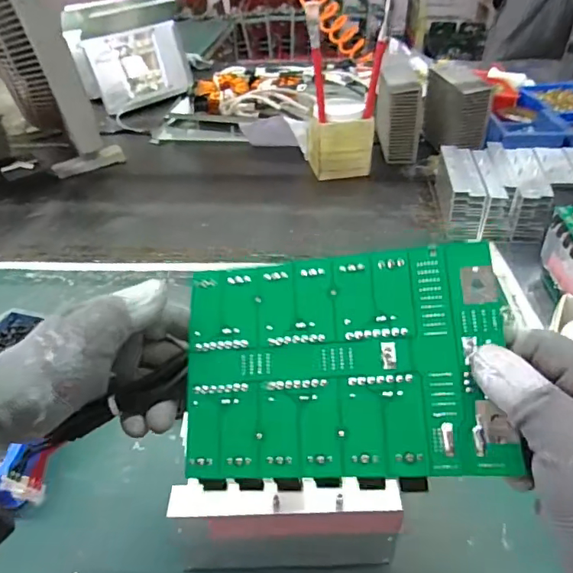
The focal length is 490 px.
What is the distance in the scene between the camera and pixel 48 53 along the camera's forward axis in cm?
86.3

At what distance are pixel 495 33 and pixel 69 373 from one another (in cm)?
174.3

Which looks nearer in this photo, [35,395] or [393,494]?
[35,395]

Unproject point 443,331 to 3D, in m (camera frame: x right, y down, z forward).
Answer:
(0.085, 0.024, 0.265)

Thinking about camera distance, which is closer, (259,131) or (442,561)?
(442,561)

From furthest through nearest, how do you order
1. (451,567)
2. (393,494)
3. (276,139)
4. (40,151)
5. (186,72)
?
(186,72), (40,151), (276,139), (451,567), (393,494)

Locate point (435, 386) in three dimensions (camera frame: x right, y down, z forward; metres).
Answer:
(0.079, 0.053, 0.258)

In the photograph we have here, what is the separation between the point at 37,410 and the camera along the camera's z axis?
0.861ft

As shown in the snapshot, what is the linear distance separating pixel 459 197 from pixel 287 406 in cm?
56.1

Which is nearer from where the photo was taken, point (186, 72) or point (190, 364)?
point (190, 364)

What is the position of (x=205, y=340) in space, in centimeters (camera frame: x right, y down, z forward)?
(-4.9, 3.3, 29.8)

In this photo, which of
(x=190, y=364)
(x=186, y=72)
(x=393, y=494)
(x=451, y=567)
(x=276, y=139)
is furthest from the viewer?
(x=186, y=72)

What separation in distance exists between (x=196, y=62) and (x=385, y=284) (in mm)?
1494

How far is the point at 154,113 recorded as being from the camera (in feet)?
4.07

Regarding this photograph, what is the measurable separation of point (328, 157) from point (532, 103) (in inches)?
20.56

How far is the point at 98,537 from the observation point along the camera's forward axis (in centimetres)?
41.6

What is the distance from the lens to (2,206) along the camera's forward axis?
92.7cm

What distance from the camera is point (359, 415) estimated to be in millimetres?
264

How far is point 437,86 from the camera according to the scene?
1009 millimetres

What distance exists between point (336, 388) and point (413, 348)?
0.05 meters

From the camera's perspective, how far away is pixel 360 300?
28.2 centimetres

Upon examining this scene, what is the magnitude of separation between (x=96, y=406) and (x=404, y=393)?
185mm

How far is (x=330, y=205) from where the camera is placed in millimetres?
891
